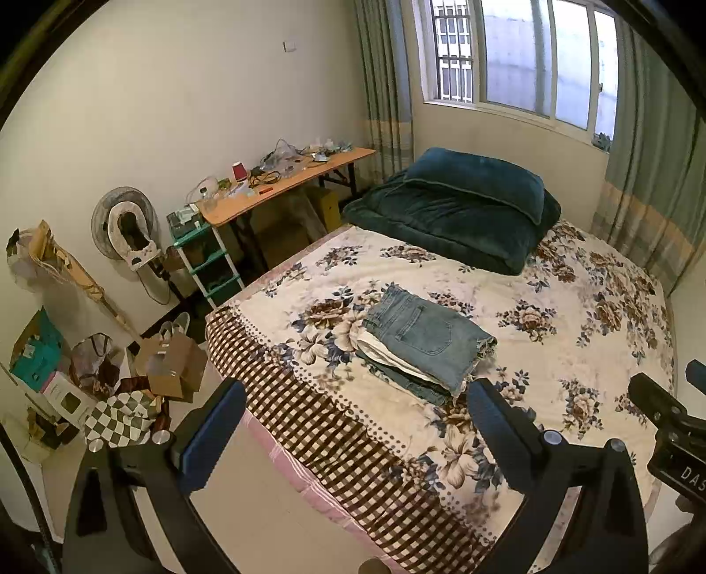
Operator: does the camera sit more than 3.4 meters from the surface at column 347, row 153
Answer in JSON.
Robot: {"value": false}
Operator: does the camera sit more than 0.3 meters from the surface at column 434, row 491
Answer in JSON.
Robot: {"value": true}
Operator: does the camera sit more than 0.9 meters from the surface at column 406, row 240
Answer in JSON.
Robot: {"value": true}
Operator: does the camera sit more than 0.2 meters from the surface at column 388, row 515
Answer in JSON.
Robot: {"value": true}
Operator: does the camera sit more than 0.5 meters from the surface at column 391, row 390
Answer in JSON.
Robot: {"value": true}
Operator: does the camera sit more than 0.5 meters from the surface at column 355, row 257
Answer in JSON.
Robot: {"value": true}
